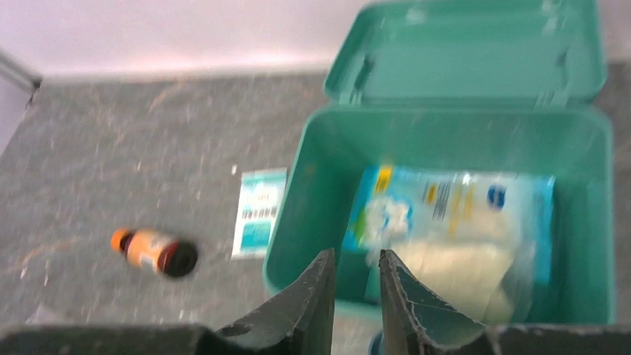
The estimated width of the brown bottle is 3.9 cm.
